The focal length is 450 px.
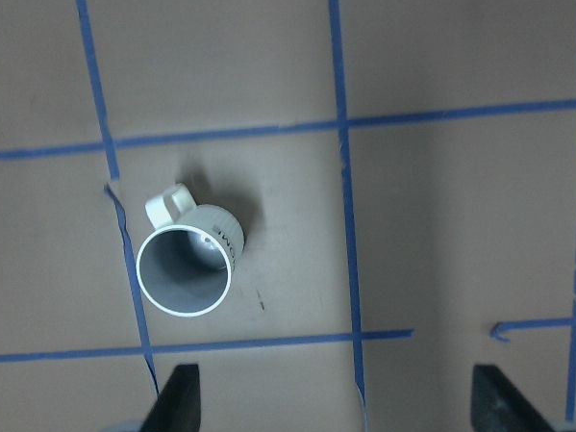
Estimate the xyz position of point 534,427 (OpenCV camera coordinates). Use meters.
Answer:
(0.061, 0.052, 0.109)

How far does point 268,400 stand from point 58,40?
1.474 ft

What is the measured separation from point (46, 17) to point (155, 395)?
1.399 feet

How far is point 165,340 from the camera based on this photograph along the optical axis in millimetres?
517

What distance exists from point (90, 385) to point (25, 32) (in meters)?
0.394

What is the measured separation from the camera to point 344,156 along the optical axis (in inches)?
17.89

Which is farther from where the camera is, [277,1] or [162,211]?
[277,1]

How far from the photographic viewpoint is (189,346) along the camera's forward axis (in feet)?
1.700

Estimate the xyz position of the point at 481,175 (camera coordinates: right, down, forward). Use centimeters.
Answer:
(19.8, -4.1, 45.2)

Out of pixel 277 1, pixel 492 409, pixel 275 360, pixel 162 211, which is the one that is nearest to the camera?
pixel 492 409

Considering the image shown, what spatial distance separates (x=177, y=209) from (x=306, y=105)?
0.162m

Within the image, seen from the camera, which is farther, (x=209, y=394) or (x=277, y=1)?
(x=209, y=394)

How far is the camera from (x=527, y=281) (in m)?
0.477

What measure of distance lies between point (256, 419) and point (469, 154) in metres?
0.389

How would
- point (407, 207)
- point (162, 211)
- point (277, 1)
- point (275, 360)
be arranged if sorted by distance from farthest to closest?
point (275, 360)
point (407, 207)
point (277, 1)
point (162, 211)

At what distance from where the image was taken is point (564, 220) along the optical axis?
459 mm

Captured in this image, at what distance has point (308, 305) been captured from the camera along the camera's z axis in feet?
1.632

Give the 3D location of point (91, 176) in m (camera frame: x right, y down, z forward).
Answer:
(-0.206, -0.041, 0.472)

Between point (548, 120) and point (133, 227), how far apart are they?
44.1cm

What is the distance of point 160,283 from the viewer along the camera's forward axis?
0.419m

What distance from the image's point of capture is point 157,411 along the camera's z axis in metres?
0.116

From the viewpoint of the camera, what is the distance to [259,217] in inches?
18.73

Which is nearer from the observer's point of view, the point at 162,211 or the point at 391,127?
the point at 162,211
